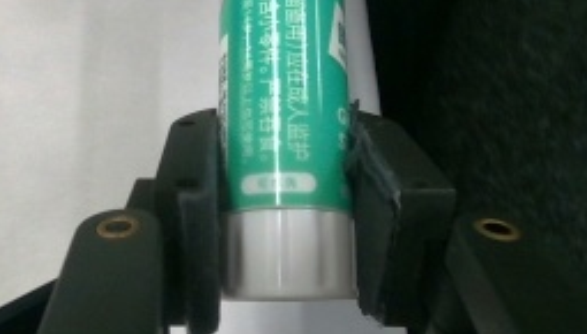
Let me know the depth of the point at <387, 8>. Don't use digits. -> Nine inches
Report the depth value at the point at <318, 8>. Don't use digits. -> Three inches
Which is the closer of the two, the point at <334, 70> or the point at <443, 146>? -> The point at <334, 70>
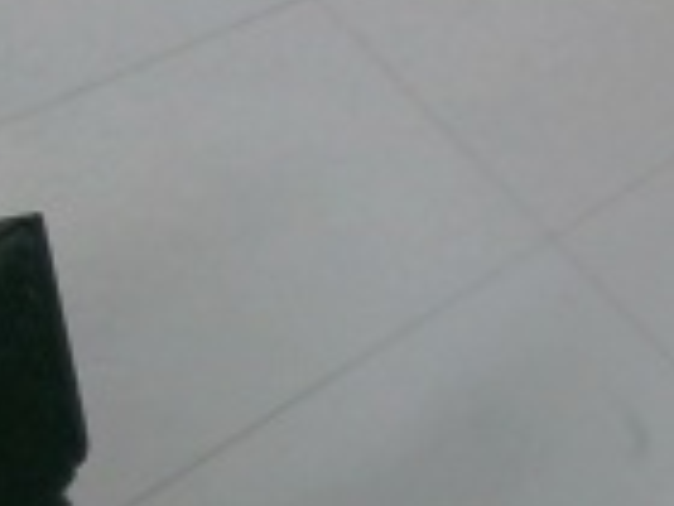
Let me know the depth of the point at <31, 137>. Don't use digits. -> Ten inches
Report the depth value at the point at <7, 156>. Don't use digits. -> Ten inches
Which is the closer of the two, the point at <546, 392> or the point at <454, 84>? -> The point at <546, 392>
